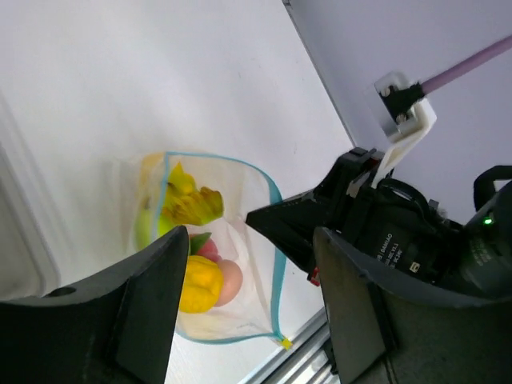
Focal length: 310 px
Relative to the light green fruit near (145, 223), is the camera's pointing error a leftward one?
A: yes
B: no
B
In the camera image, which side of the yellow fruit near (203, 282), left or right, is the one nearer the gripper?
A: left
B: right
B
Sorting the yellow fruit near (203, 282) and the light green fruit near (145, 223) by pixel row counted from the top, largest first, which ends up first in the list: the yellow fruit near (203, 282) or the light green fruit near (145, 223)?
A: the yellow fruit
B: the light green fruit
A
